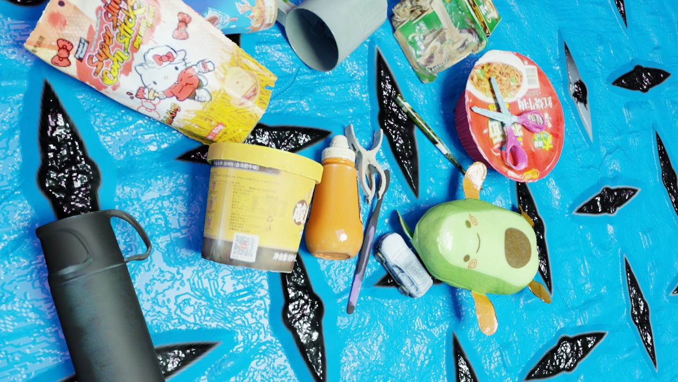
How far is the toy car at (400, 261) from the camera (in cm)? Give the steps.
Edge pixels: (381, 237), (423, 295)
True size parallel to the image plane ~ 9.0 cm
Size in the image = sqrt((423 - 381)**2 + (295 - 237)**2) = 72 px
Focal length ~ 490 px
Distance = focal length * true size / size in the image = 490 * 9.0 / 72 = 61.2 cm
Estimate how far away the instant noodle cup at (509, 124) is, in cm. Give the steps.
Edge pixels: (511, 51), (512, 179)
True size parallel to the image plane ~ 18.7 cm
Size in the image = sqrt((512 - 511)**2 + (179 - 51)**2) = 128 px
Distance = focal length * true size / size in the image = 490 * 18.7 / 128 = 71.6 cm
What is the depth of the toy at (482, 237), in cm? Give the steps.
Edge pixels: (466, 170), (549, 301)
True size parallel to the image plane ~ 20.4 cm
Size in the image = sqrt((549 - 466)**2 + (301 - 170)**2) = 155 px
Distance = focal length * true size / size in the image = 490 * 20.4 / 155 = 64.5 cm
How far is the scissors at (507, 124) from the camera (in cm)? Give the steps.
Edge pixels: (490, 77), (523, 169)
True size parallel to the image plane ~ 13.3 cm
Size in the image = sqrt((523 - 490)**2 + (169 - 77)**2) = 98 px
Distance = focal length * true size / size in the image = 490 * 13.3 / 98 = 66.5 cm
